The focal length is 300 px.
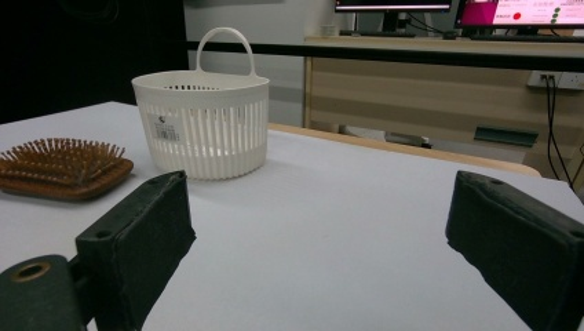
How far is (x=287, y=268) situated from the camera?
0.698 feet

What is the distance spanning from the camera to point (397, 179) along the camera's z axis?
34.0 centimetres

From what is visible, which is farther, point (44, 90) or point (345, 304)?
point (44, 90)

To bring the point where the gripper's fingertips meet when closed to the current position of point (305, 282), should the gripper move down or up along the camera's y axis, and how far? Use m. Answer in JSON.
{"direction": "down", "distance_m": 0.072}

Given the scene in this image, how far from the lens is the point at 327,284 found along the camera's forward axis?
19.9 centimetres

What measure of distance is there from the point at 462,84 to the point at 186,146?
1281mm

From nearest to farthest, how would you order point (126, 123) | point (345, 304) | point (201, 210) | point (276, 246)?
point (345, 304), point (276, 246), point (201, 210), point (126, 123)

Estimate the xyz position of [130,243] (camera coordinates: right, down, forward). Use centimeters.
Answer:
(-3.5, 1.7, 6.5)

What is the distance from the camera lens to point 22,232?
0.801 ft

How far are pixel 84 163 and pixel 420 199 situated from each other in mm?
344

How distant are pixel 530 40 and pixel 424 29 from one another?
56.5cm

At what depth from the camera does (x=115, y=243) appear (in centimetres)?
6.0

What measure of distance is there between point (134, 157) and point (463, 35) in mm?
1641

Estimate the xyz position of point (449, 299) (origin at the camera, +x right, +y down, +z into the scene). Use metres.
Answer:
(0.101, 0.086, 0.189)

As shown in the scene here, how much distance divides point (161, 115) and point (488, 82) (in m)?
1.32

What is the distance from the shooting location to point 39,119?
1.774 ft

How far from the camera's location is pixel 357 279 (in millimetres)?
204

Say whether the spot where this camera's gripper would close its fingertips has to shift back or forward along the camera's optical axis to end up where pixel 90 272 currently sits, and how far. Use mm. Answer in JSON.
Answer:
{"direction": "back", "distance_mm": 51}

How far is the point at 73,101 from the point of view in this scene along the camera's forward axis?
134.1 cm

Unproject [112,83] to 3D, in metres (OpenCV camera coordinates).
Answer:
(-0.870, -0.397, 1.445)

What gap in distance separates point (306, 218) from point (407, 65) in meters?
1.24

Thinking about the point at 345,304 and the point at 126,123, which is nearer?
the point at 345,304

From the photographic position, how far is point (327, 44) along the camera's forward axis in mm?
1354

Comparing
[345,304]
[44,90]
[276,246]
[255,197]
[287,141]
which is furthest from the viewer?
[44,90]

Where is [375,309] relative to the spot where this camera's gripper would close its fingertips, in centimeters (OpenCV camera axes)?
(4.3, 8.2, 7.0)

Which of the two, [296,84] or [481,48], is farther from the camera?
[296,84]

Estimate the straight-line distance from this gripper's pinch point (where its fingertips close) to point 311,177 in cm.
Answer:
23.3
